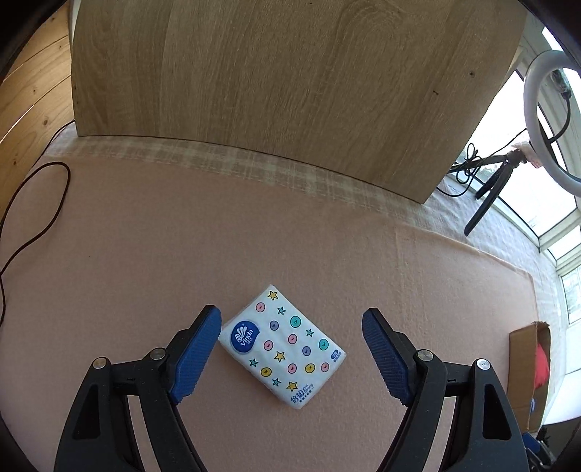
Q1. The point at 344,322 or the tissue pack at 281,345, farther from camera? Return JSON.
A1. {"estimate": "point at 344,322"}

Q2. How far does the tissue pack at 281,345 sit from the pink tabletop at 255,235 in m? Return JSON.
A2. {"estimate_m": 0.098}

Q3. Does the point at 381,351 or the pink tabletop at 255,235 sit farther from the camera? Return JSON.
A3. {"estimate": "pink tabletop at 255,235"}

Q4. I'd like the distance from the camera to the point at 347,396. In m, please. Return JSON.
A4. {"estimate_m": 0.148}

